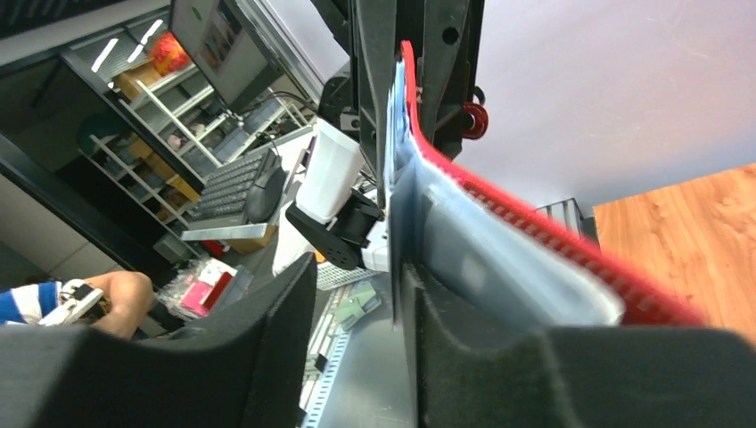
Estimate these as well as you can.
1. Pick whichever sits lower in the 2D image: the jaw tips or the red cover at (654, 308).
the red cover at (654, 308)
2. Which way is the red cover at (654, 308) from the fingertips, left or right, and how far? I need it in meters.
right 0.059
